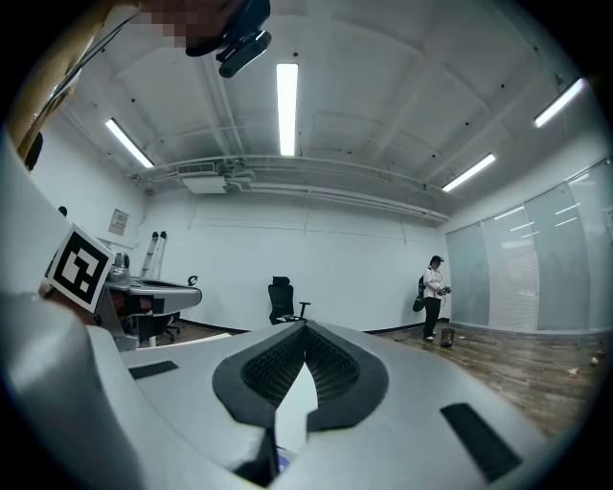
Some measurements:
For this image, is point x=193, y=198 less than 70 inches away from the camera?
No.

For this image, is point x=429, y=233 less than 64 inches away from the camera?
No.

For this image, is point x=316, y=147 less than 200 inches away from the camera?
Yes.

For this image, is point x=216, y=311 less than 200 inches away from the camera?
Yes.

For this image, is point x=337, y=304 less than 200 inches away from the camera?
Yes.

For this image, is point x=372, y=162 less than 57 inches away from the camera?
No.

